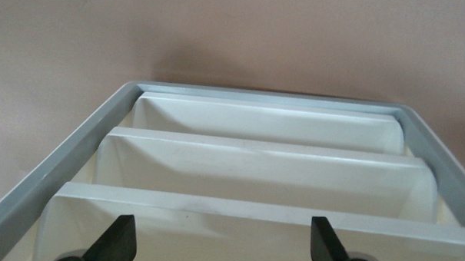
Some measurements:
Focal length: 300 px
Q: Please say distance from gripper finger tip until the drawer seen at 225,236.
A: ~1.2 cm
